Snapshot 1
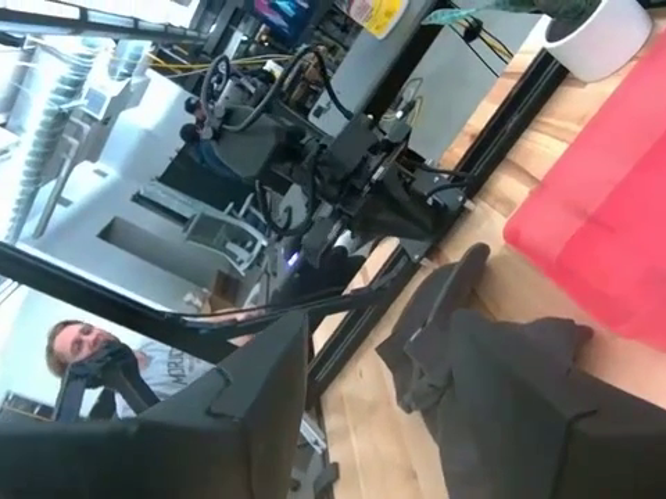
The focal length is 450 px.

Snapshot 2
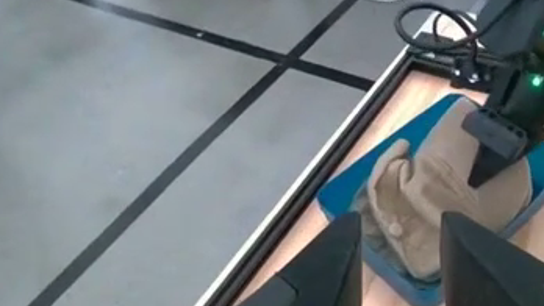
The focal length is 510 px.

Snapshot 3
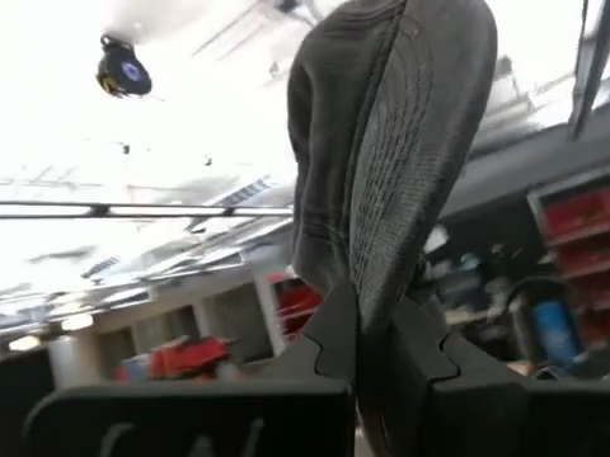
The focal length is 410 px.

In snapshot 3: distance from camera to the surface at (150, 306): 5763 millimeters
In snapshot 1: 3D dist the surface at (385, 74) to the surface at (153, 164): 4557 millimeters
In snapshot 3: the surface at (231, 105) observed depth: 3401 millimeters
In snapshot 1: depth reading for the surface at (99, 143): 4794 millimeters
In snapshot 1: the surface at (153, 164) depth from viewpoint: 4941 millimeters
